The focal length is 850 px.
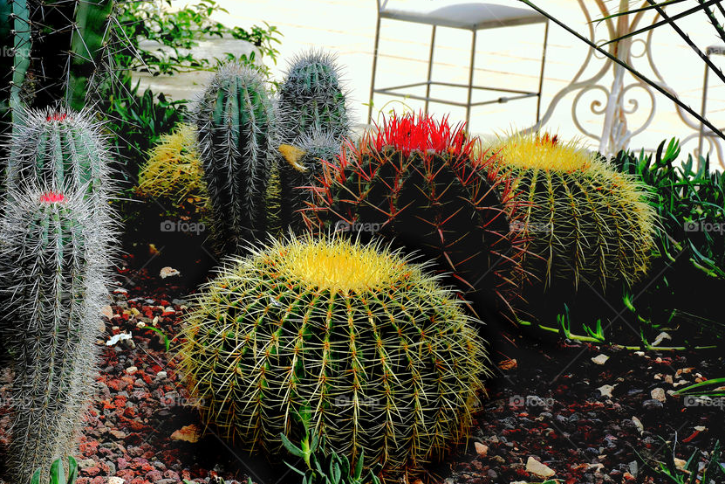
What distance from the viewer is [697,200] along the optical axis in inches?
130

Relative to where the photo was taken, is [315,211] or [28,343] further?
[315,211]

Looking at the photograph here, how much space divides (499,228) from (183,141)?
1.47 m

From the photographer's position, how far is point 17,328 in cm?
183

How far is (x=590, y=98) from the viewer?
8.15m

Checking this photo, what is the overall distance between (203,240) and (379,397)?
61.9 inches

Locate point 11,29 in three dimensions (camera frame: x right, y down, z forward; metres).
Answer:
(-1.10, -0.67, 2.64)

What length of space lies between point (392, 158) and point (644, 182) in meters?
1.62

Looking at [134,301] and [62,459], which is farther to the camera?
[134,301]

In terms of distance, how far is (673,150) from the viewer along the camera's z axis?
3.79m

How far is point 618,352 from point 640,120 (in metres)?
4.10

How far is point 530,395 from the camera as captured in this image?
2569 mm

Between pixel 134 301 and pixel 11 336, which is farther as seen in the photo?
pixel 134 301

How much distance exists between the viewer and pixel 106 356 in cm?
264

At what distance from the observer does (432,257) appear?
2.41 meters

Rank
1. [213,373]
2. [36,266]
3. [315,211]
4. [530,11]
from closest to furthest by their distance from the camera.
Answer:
1. [36,266]
2. [213,373]
3. [315,211]
4. [530,11]

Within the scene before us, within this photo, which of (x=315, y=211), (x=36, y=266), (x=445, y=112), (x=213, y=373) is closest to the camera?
(x=36, y=266)

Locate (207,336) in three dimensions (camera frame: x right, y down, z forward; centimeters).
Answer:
(-39, 24, 213)

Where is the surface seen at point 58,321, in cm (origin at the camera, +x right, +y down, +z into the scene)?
(-65, 17, 181)

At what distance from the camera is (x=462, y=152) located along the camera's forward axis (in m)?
2.42

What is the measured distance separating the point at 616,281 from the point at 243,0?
284 inches

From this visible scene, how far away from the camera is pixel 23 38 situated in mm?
2680

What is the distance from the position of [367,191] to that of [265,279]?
0.45 meters
